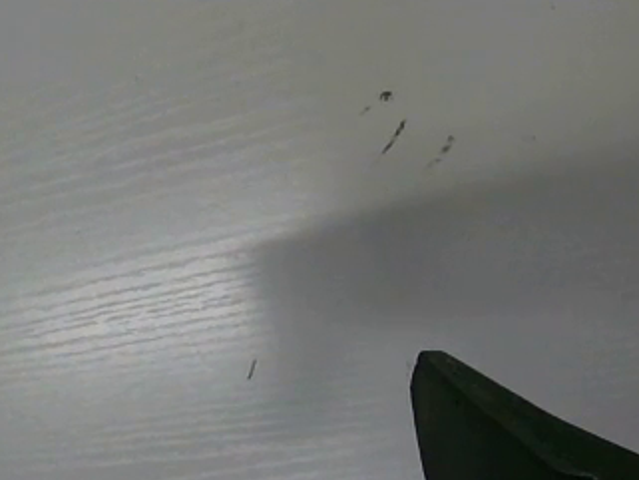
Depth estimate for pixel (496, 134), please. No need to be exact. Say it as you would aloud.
Twenty-two centimetres

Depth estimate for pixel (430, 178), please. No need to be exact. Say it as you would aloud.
Twenty-two centimetres

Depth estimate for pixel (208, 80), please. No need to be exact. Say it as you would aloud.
Twenty-four centimetres

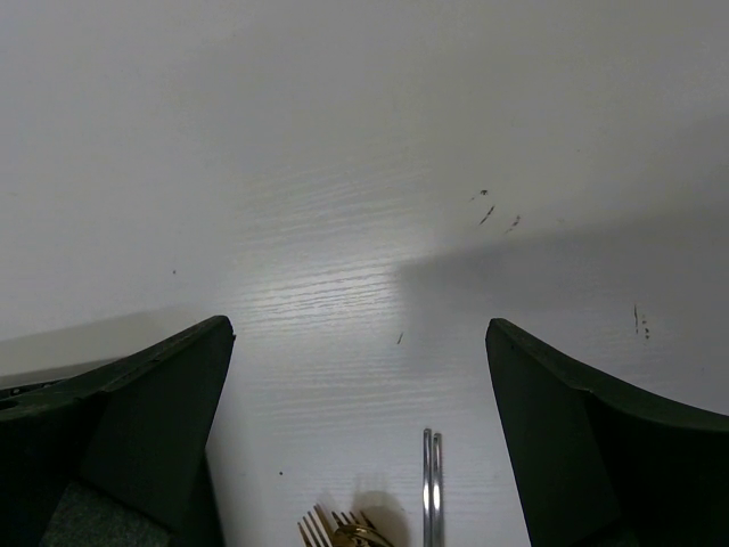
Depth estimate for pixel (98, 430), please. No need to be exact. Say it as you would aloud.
Eight centimetres

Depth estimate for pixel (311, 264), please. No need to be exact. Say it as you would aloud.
Twenty-six centimetres

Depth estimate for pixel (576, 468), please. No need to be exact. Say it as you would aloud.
Eight centimetres

